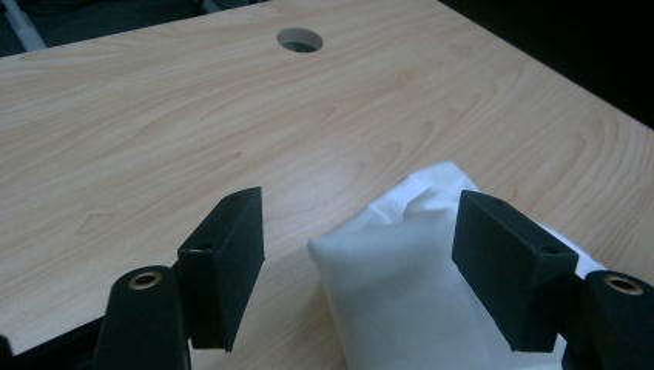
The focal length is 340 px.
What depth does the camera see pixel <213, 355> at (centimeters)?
17 centimeters
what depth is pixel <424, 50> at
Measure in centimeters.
39 centimeters
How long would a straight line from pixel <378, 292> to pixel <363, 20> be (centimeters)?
36 centimeters
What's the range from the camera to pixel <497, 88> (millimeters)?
366 millimeters
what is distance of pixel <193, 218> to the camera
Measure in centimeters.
21 centimeters
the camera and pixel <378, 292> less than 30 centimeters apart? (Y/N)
Y
